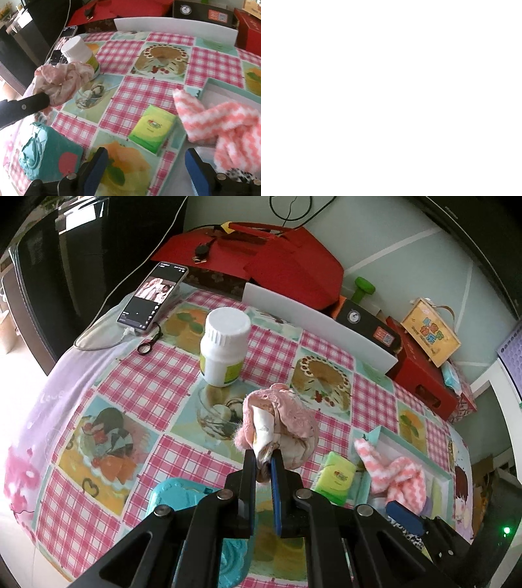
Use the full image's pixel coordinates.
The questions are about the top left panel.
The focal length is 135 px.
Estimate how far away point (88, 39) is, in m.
0.393
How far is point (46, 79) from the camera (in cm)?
12.0
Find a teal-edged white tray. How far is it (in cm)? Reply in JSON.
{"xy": [252, 94], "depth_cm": 17.5}
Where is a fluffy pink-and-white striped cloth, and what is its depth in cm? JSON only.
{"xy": [226, 130], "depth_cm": 14.9}
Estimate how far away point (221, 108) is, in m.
0.146
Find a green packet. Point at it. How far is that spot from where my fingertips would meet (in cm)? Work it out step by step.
Where the fingertips would meet: at (146, 150), depth ~ 12.9 cm
Green packet: at (154, 130), depth ~ 18.4 cm
Ahead = object depth - fingertip depth = 18.4 - 12.9 = 5.5 cm
Right of the fingertips ~ 1.1 cm
Down from the fingertips ~ -1.3 cm
Distance = sqrt(ahead**2 + right**2 + down**2) = sqrt(5.5**2 + 1.1**2 + (-1.3)**2) = 5.8 cm
